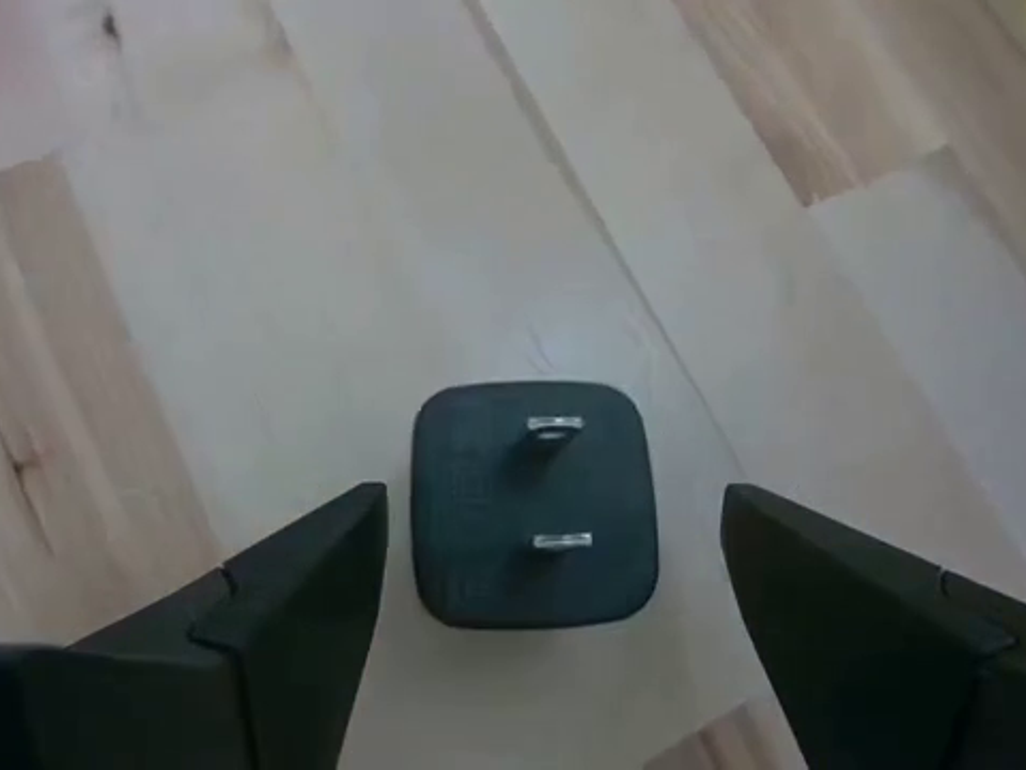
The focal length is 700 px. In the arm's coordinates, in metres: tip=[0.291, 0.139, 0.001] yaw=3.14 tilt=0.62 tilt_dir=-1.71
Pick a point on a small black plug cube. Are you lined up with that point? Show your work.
Small black plug cube: pixel (535, 503)
Where the gripper would land, going straight down: (557, 507)
Error right in the picture ≈ -0.007 m
Error up in the picture ≈ -0.002 m
Picture right, in the arm's axes = (cos(yaw), sin(yaw)) = (cos(3.14), sin(3.14)) = (-1.000, 0.002)
Picture up, in the arm's axes = (-sin(yaw), cos(yaw)) = (-0.002, -1.000)
Move = error right × picture right + error up × picture up = -0.007 × (-1.000, 0.002) + (-0.002) × (-0.002, -1.000) = (0.007, 0.002) m
Goal = tip + move = (0.291, 0.139) + (0.007, 0.002) = (0.298, 0.141) m
Length of the move = √(0.007² + 0.002²) = 0.007 m
Lined up (within 0.02 m)? 0.007 < 0.02, so yes
